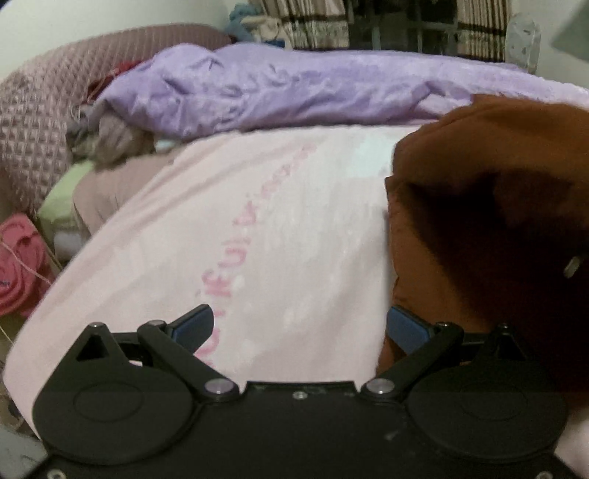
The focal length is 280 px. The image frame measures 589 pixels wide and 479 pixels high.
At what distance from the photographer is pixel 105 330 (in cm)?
7.6

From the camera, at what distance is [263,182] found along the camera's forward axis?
0.360m

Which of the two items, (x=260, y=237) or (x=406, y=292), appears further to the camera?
(x=260, y=237)

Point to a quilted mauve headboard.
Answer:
(37, 111)

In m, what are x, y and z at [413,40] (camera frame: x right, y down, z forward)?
(1.265, -2.363, 2.428)

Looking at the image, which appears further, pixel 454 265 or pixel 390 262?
pixel 390 262

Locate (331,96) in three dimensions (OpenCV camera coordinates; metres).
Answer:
(0.048, -0.277, 0.478)

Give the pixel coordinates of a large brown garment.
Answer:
(490, 206)

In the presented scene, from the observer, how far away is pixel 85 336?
7.1 cm

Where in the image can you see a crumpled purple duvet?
[302,85]

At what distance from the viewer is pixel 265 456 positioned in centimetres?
3.9

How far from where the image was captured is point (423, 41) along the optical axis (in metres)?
2.389

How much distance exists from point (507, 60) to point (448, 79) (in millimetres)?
2279

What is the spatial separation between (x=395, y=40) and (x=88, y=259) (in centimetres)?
353.6

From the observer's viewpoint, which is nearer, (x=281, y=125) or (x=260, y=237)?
(x=260, y=237)

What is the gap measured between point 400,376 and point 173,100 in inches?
29.08

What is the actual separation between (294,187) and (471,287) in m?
0.241

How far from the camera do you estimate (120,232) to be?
12.76 inches

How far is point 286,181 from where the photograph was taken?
0.352 meters

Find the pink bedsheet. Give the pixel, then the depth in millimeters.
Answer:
(258, 228), 282 millimeters

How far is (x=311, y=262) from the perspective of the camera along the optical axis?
235mm
